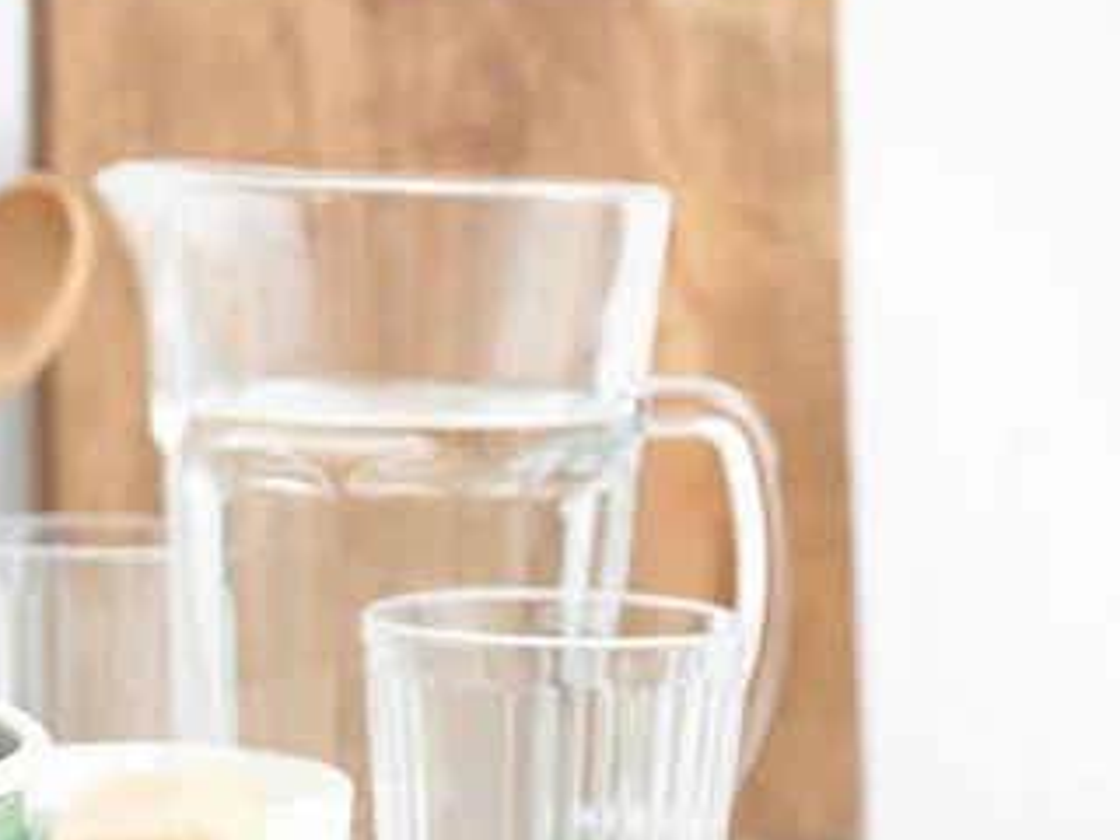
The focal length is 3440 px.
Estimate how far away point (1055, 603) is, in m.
1.026
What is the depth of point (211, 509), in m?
0.805
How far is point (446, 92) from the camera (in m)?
0.939
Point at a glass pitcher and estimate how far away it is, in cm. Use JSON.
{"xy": [404, 421], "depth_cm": 78.3}
